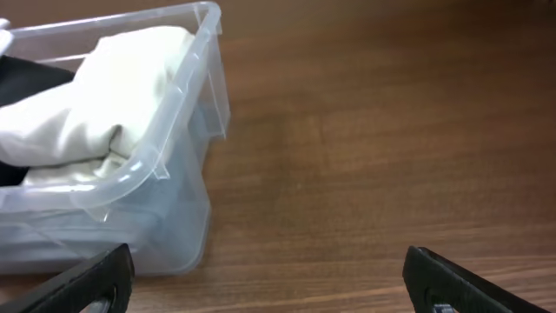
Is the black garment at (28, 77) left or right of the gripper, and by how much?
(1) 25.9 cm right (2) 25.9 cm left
(2)

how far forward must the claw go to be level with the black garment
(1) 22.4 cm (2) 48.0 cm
(1)

